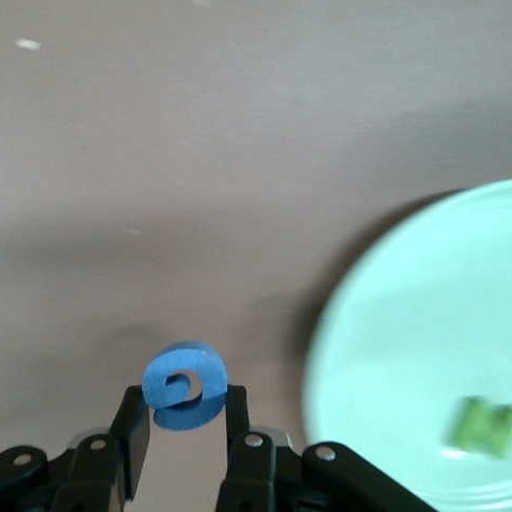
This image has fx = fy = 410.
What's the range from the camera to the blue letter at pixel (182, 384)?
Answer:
Approx. 0.149m.
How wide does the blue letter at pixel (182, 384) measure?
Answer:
Approx. 0.031m.
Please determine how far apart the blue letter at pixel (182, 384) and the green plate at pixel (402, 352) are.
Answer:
Approx. 0.130m.
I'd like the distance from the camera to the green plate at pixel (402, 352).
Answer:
Approx. 0.217m.
